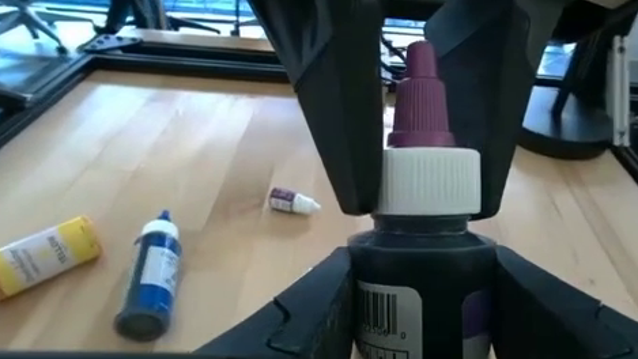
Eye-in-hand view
The straight-line distance between the surface at (x=38, y=214) and the surface at (x=260, y=19) is 39.2 centimetres.
The orange-yellow bottle near (x=17, y=264) and the food coloring bottle near (x=425, y=328) are 35.0 centimetres apart.
Along the optical axis, the orange-yellow bottle near (x=17, y=264) lies beyond the surface at (x=260, y=19) by 21.5 centimetres.
The estimated depth of the food coloring bottle near (x=425, y=328) from the camera is 8.6 centimetres.
The estimated depth of the surface at (x=237, y=57) from the camera is 70.7 centimetres.
